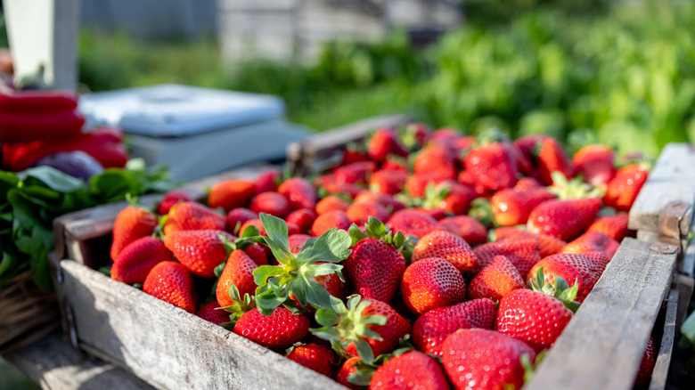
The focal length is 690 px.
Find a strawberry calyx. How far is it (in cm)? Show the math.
Location: (297, 267)
Edges: (256, 301), (343, 231)
Apparent size = √((343 - 256)² + (301 - 231)²) = 112 px
Actual size ≈ 5.9 cm
Distance = focal length × actual size / apparent size = 690 × 5.9 / 112 = 36.3 cm
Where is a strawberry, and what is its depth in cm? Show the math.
Location: (361, 327)
Edges: (316, 320), (409, 332)
Apparent size = √((409 - 316)² + (332 - 320)²) = 94 px
Actual size ≈ 4.6 cm
Distance = focal length × actual size / apparent size = 690 × 4.6 / 94 = 33.8 cm
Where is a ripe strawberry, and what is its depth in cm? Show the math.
Location: (451, 323)
Edges: (412, 339), (494, 304)
Apparent size = √((494 - 412)² + (339 - 304)²) = 89 px
Actual size ≈ 4.5 cm
Distance = focal length × actual size / apparent size = 690 × 4.5 / 89 = 34.9 cm
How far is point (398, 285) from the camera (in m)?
0.387
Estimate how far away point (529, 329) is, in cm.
33.5
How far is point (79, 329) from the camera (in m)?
0.471
